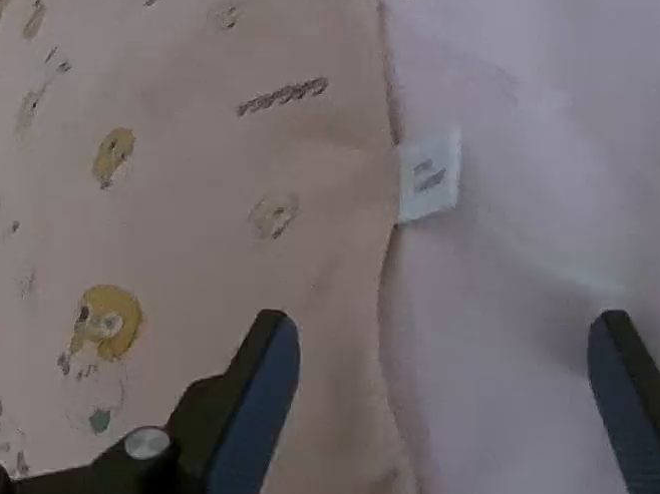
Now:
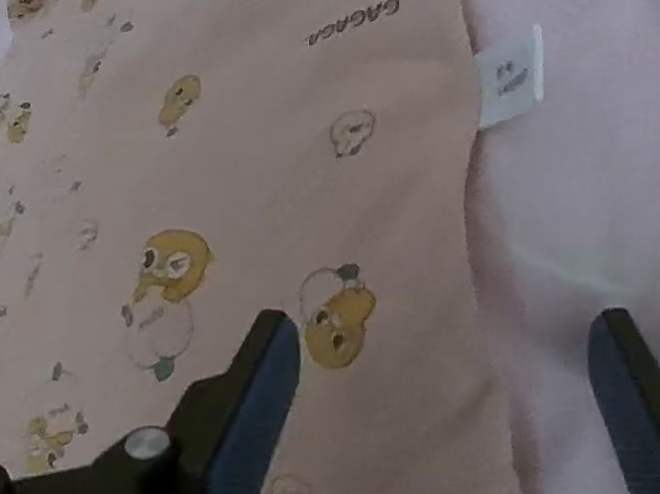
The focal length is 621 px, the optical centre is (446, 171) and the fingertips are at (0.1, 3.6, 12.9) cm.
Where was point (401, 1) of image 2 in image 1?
[328, 81]
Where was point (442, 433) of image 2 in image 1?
out of view
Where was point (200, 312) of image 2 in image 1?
[133, 371]
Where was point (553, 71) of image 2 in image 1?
[468, 175]
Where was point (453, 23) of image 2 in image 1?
[377, 110]
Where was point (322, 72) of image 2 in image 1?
[249, 147]
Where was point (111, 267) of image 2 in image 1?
[48, 315]
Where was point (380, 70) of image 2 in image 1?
[305, 152]
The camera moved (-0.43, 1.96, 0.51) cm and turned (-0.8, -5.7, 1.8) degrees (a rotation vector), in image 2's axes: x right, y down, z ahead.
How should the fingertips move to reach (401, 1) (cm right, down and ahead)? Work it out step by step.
In image 1: (328, 81)
Lens distortion: small
Corrected for the turn = (328, 81) rotated by (0.8, 5.7, -1.8) degrees = (388, 76)
Disparity in y = 76 - 1 = 75 px
Pixels from centre = 76 - 171 = -95 px
Depth = (focal length * move down - pixels from centre * move ahead) / disparity = (621 * 1.96 - (-95) * 0.51) / 75 = (1217.16 - (-48.45)) / 75 = 1265.61 / 75 = 16.9 cm
Right of the camera ≈ -1.3 cm
Down from the camera ≈ -4.8 cm
Offset = (right, down, depth) - fingertips = (-1.3, -4.8, 16.9) - (0.1, 3.6, 12.9) = (-1.4, -8.4, 4.0) cm
Would the fingertips close on that exact spot? no
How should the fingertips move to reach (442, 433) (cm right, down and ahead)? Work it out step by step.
In image 1: out of view, so can't triangulate
Estimated depth ≈ 11.6 cm
Right of the camera ≈ -0.1 cm
Down from the camera ≈ 5.3 cm
Offset = (right, down, depth) - fingertips = (-0.1, 5.3, 11.6) - (0.1, 3.6, 12.9) = (-0.2, 1.7, -1.3) cm
Would the fingertips close on that exact spot? maybe
